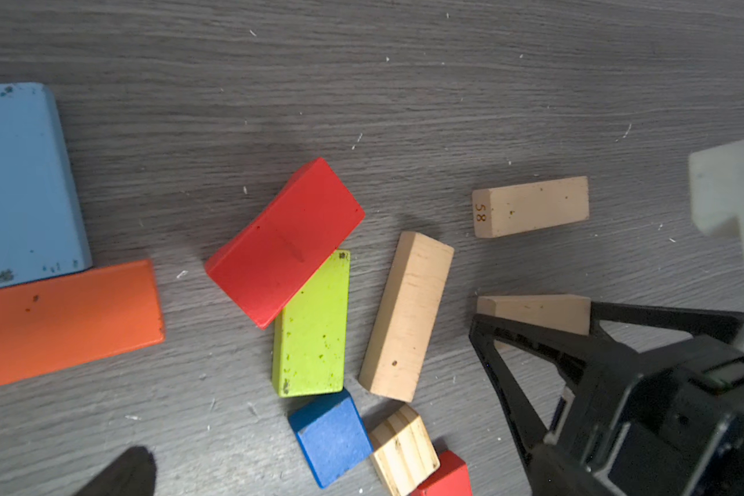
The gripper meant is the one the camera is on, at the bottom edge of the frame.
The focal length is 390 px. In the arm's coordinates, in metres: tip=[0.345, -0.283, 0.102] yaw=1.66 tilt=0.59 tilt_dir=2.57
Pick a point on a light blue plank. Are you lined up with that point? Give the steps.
Light blue plank: at (1, 126)
Going straight down, the gripper lands at: (259, 366)
Gap right in the picture ≈ -0.088 m
Gap up in the picture ≈ 0.087 m
Picture right, in the arm's axes = (cos(yaw), sin(yaw)) = (cos(1.66), sin(1.66)) = (-0.089, 0.996)
Picture up, in the arm's axes = (-sin(yaw), cos(yaw)) = (-0.996, -0.089)
Move = gap right × picture right + gap up × picture up = -0.088 × (-0.089, 0.996) + 0.087 × (-0.996, -0.089) = (-0.079, -0.095) m
New position = tip + move = (0.345, -0.283) + (-0.079, -0.095) = (0.266, -0.378) m
Distance to move = √((-0.079)² + (-0.095)²) = 0.124 m
Lined up (within 0.02 m)? 0.124 ≥ 0.02, so no
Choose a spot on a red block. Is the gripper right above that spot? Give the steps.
Red block: at (268, 261)
Going straight down, the gripper lands at: (259, 366)
Gap right in the picture ≈ -0.003 m
Gap up in the picture ≈ 0.045 m
Picture right, in the arm's axes = (cos(yaw), sin(yaw)) = (cos(1.66), sin(1.66)) = (-0.089, 0.996)
Picture up, in the arm's axes = (-sin(yaw), cos(yaw)) = (-0.996, -0.089)
Move = gap right × picture right + gap up × picture up = -0.003 × (-0.089, 0.996) + 0.045 × (-0.996, -0.089) = (-0.045, -0.007) m
New position = tip + move = (0.345, -0.283) + (-0.045, -0.007) = (0.300, -0.290) m
Distance to move = √((-0.045)² + (-0.007)²) = 0.046 m
Lined up (within 0.02 m)? 0.046 ≥ 0.02, so no
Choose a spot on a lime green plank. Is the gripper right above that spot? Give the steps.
Lime green plank: at (310, 325)
Going straight down, the gripper lands at: (259, 366)
Gap right in the picture ≈ 0.019 m
Gap up in the picture ≈ 0.019 m
Picture right, in the arm's axes = (cos(yaw), sin(yaw)) = (cos(1.66), sin(1.66)) = (-0.089, 0.996)
Picture up, in the arm's axes = (-sin(yaw), cos(yaw)) = (-0.996, -0.089)
Move = gap right × picture right + gap up × picture up = 0.019 × (-0.089, 0.996) + 0.019 × (-0.996, -0.089) = (-0.021, 0.017) m
New position = tip + move = (0.345, -0.283) + (-0.021, 0.017) = (0.324, -0.266) m
Distance to move = √((-0.021)² + 0.017²) = 0.027 m
Lined up (within 0.02 m)? 0.027 ≥ 0.02, so no
